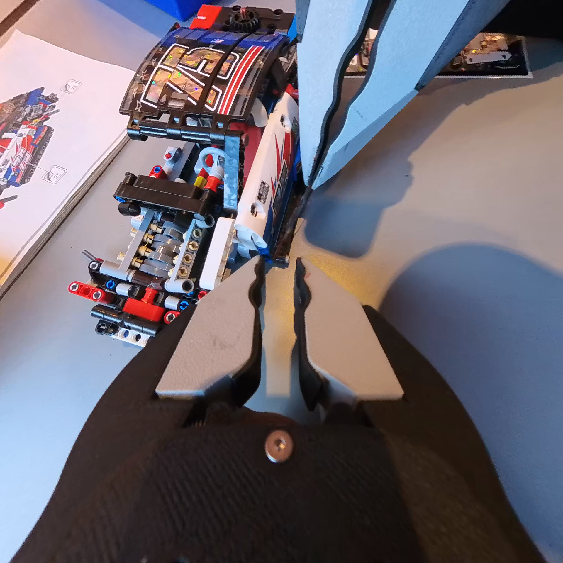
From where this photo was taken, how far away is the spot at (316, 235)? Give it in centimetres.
17.0 centimetres
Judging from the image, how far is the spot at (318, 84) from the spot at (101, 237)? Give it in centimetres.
18.0 centimetres
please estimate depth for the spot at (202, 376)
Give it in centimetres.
6.8 centimetres
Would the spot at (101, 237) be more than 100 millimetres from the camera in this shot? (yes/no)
Yes
